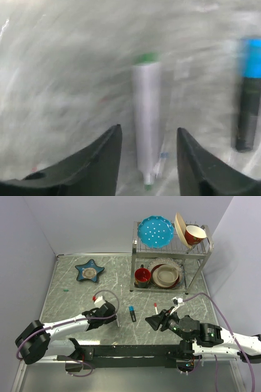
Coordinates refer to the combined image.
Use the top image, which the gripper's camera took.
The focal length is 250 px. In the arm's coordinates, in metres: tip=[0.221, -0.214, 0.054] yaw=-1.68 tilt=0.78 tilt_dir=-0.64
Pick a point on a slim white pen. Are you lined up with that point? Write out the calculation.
Slim white pen: pixel (146, 119)
Where the gripper would land if lowered vertically: (127, 115)
Offset right in the picture ≈ 0.016 m
Offset up in the picture ≈ -0.004 m
Picture right, in the arm's axes = (cos(yaw), sin(yaw)) = (cos(-1.68), sin(-1.68)) = (-0.109, -0.994)
Picture up, in the arm's axes = (-sin(yaw), cos(yaw)) = (0.994, -0.109)
Move = offset right * picture right + offset up * picture up = 0.016 * (-0.109, -0.994) + (-0.004) * (0.994, -0.109) = (-0.006, -0.015) m
Goal = tip + move = (0.221, -0.214) + (-0.006, -0.015) = (0.215, -0.229) m
Distance to move = sqrt((-0.006)^2 + (-0.015)^2) = 0.016 m
Lined up (within 0.02 m)? 0.016 < 0.02, so yes
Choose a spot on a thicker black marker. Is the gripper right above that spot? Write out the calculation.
Thicker black marker: pixel (251, 105)
Where the gripper would land if lowered vertically: (127, 115)
Offset right in the picture ≈ 0.108 m
Offset up in the picture ≈ 0.002 m
Picture right, in the arm's axes = (cos(yaw), sin(yaw)) = (cos(-1.68), sin(-1.68)) = (-0.109, -0.994)
Picture up, in the arm's axes = (-sin(yaw), cos(yaw)) = (0.994, -0.109)
Move = offset right * picture right + offset up * picture up = 0.108 * (-0.109, -0.994) + 0.002 * (0.994, -0.109) = (-0.010, -0.108) m
Goal = tip + move = (0.221, -0.214) + (-0.010, -0.108) = (0.211, -0.322) m
Distance to move = sqrt((-0.010)^2 + (-0.108)^2) = 0.108 m
Lined up (within 0.02 m)? 0.108 >= 0.02, so no
